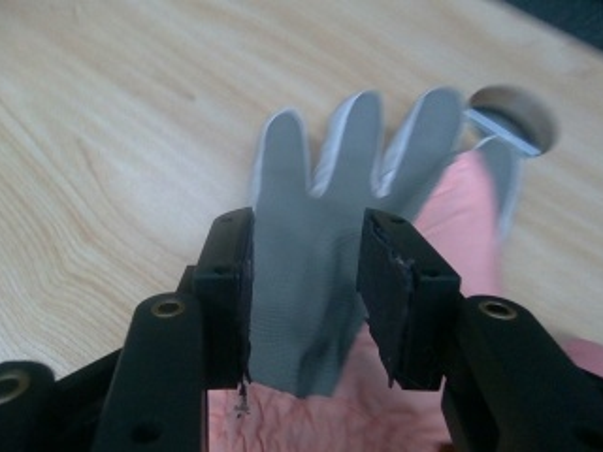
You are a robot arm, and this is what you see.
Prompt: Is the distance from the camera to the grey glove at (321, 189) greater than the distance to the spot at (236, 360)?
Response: yes

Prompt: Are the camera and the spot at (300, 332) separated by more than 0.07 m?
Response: yes

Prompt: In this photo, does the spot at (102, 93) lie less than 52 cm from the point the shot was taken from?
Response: yes

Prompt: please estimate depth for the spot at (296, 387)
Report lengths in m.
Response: 0.123

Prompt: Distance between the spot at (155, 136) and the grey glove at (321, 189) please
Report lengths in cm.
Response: 9.2

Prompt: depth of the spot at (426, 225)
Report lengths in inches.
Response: 6.6

